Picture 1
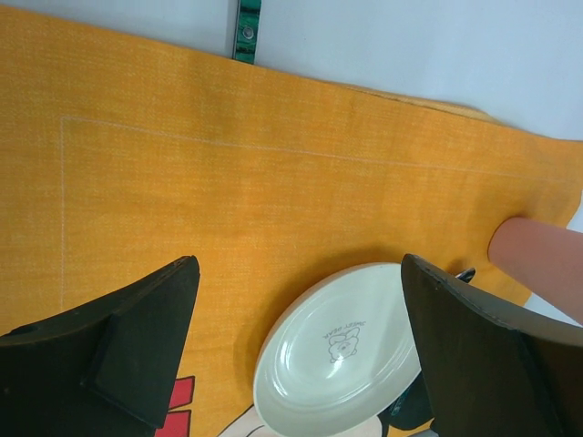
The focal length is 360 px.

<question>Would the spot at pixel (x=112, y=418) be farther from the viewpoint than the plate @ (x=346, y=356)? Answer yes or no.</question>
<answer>No.</answer>
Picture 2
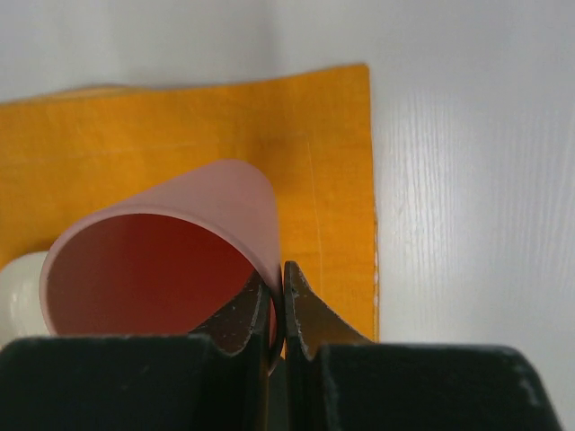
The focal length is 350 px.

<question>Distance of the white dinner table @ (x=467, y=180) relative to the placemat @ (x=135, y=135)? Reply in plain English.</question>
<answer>That's roughly 0.267 meters.</answer>
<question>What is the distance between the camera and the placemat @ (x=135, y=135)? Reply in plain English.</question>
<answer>0.288 meters.</answer>
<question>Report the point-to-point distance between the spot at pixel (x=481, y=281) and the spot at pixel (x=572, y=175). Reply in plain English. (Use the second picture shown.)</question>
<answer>Looks like 0.105 meters.</answer>
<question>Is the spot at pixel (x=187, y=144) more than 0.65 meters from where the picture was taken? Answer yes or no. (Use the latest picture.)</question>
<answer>No.</answer>
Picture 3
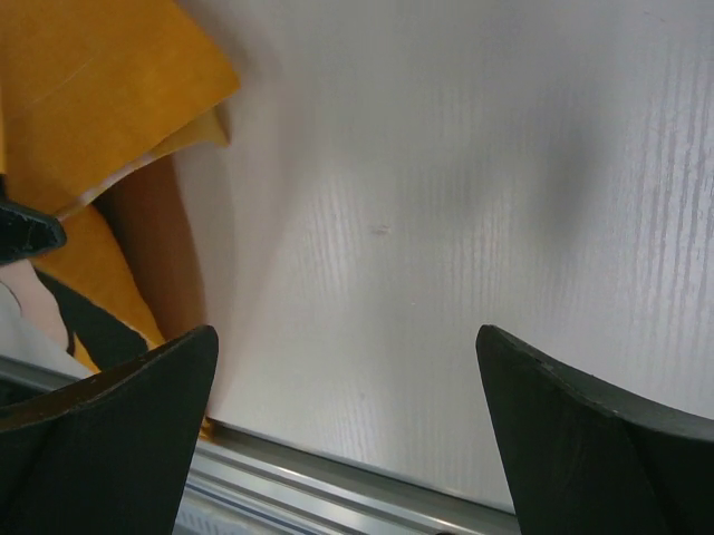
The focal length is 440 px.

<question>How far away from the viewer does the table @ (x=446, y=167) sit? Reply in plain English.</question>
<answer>0.211 meters.</answer>
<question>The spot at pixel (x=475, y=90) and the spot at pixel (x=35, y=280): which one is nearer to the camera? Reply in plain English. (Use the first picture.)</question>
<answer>That's the spot at pixel (x=35, y=280).</answer>
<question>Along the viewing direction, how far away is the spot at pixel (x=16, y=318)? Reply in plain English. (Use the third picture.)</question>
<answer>0.469 meters, roughly.</answer>
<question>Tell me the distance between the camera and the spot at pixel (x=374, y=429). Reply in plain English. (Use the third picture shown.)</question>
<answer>Approximately 0.292 meters.</answer>
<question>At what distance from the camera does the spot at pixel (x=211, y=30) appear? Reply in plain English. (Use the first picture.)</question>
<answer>It's about 0.199 meters away.</answer>
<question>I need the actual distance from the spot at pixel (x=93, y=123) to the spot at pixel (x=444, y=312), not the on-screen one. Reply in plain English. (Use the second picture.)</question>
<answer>approx 0.341 meters</answer>
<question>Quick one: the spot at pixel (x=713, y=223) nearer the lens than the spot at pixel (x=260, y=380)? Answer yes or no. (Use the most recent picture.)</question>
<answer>Yes.</answer>
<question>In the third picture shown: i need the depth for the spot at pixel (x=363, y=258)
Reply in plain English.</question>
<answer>0.249 meters.</answer>
